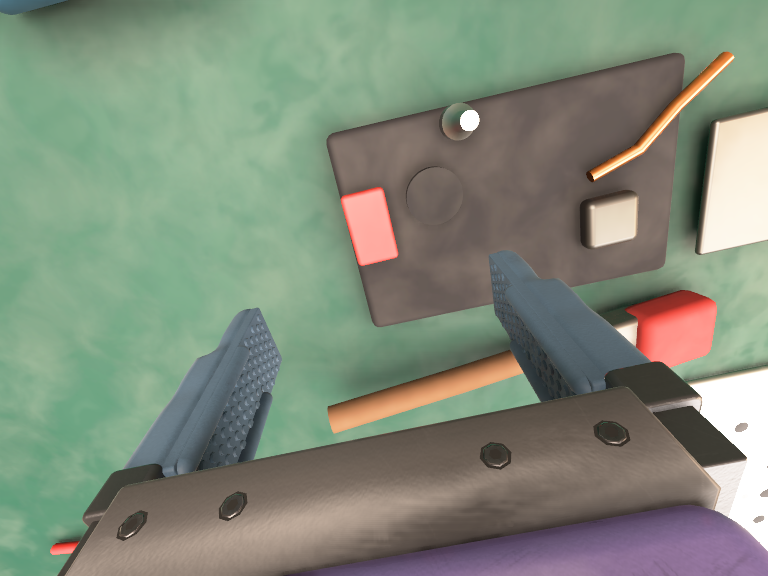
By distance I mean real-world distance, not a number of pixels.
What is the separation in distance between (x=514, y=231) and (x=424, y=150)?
0.082 m

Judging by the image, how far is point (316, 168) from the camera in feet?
0.785

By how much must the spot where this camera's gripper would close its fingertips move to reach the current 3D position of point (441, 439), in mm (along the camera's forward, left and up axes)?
(-92, -12, -17)

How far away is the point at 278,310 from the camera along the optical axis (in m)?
0.278

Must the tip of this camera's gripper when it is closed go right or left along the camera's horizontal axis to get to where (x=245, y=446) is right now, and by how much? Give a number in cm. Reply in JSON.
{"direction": "left", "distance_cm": 4.1}

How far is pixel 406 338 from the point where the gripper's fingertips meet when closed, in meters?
0.144

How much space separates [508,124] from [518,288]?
5.89 inches

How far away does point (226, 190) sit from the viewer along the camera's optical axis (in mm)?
242

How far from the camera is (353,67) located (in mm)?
218

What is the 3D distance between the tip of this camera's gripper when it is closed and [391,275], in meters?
0.107

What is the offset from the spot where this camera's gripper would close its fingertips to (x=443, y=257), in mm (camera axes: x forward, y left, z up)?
(101, -44, 30)

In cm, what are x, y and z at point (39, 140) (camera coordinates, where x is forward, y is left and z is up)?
(22.6, 21.4, 9.2)

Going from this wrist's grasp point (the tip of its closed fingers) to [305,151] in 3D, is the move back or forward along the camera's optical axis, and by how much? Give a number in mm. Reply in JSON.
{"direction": "forward", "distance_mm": 82}

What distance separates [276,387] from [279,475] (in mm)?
259

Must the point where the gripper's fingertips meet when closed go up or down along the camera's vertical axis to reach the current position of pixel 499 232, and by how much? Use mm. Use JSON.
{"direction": "up", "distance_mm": 47}

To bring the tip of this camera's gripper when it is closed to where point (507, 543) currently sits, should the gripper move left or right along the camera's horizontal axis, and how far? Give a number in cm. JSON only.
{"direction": "right", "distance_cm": 1.8}

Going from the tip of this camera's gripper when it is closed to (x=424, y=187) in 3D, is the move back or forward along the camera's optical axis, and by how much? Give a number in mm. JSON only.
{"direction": "forward", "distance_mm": 76}

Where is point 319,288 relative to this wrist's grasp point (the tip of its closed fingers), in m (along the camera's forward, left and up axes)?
(0.119, 0.046, 0.009)

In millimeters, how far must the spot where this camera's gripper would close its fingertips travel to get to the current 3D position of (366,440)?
90

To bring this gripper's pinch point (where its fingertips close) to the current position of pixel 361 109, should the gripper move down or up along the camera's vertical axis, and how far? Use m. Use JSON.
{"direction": "up", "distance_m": 0.120}
